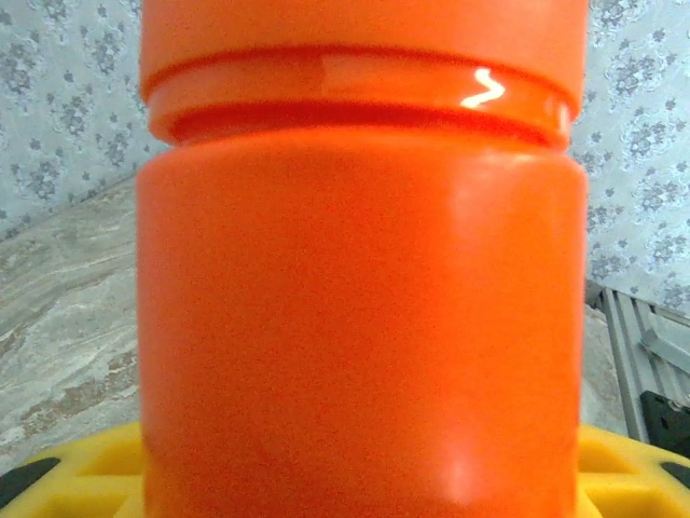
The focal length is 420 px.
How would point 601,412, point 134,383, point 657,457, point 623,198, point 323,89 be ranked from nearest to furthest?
point 323,89 → point 657,457 → point 134,383 → point 601,412 → point 623,198

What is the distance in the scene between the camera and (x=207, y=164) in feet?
0.150

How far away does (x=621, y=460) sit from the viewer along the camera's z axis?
0.064 metres

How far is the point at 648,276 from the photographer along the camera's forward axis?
650 mm

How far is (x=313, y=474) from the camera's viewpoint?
4.6cm

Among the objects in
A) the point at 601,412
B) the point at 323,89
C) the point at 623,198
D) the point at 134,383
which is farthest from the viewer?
the point at 623,198

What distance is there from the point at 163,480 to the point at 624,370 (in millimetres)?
624

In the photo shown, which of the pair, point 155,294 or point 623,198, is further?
point 623,198

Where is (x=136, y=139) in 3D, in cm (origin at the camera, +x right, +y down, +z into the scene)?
(-31.9, -17.8, 62.5)

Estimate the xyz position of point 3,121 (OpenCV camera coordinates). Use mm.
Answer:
(-361, -144, 436)

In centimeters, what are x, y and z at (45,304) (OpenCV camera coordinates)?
(-29.9, 4.4, 41.1)

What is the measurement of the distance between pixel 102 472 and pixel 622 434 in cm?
53.6

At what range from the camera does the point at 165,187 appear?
0.048 m

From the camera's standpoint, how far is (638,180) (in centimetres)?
58.5

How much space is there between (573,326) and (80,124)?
0.624 m

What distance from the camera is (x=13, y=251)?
454mm

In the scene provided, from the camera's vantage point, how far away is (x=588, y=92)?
1.814 ft

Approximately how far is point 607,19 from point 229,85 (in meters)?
0.627

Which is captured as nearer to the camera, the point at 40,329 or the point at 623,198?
the point at 40,329

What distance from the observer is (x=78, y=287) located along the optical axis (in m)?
0.436

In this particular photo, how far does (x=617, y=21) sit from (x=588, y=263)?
0.344m
